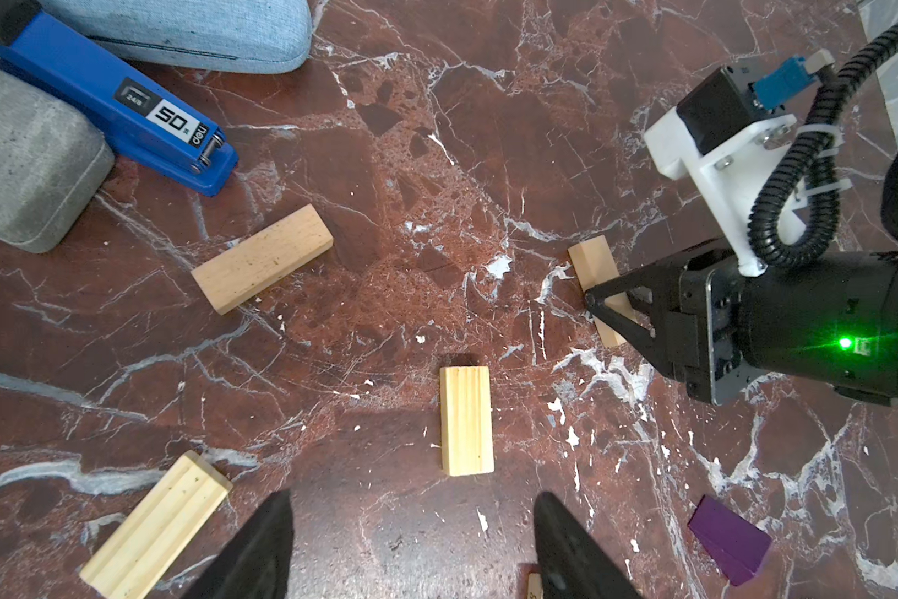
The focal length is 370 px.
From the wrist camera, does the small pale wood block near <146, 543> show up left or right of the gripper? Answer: Left
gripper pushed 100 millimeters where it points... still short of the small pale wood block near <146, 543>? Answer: Nope
